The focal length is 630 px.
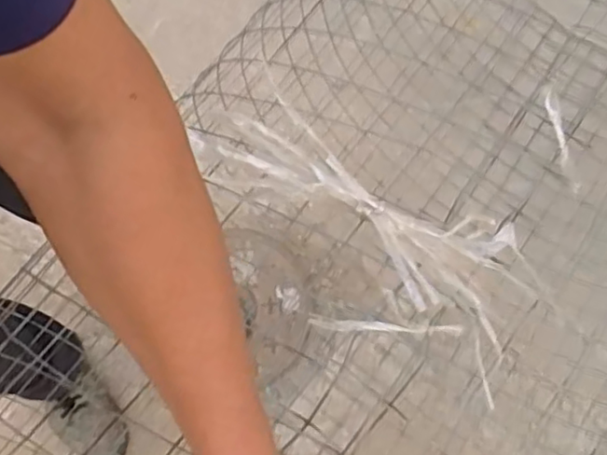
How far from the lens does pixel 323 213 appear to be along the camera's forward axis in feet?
3.911

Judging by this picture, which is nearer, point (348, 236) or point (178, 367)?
point (178, 367)

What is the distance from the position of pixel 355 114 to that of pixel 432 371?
50.2 cm

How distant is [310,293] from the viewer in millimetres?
1187

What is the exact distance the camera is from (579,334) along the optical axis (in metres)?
1.050

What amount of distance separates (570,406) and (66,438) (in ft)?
2.734

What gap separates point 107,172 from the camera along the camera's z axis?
28.6cm

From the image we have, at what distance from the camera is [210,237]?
0.328 meters

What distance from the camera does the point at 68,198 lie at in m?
0.300

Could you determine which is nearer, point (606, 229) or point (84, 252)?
point (84, 252)

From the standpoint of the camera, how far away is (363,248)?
117.9 cm

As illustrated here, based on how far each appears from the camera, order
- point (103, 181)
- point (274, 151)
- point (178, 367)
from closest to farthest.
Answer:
point (103, 181) → point (178, 367) → point (274, 151)

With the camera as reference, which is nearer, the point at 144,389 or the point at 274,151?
the point at 274,151

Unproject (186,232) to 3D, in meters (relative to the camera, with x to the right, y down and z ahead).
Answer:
(-0.056, 0.002, 0.309)

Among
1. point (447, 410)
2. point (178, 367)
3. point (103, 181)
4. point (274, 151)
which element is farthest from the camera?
point (447, 410)

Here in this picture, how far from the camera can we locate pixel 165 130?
0.977 feet

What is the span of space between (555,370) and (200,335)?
35.22 inches

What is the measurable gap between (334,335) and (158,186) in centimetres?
89.6

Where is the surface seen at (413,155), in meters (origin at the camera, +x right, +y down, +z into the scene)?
(0.214, -0.140, 1.215)

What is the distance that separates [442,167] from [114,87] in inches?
39.05

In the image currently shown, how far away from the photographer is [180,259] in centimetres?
30.9

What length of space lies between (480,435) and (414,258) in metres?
0.705

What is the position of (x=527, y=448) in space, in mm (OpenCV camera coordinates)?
(378, 374, 1049)
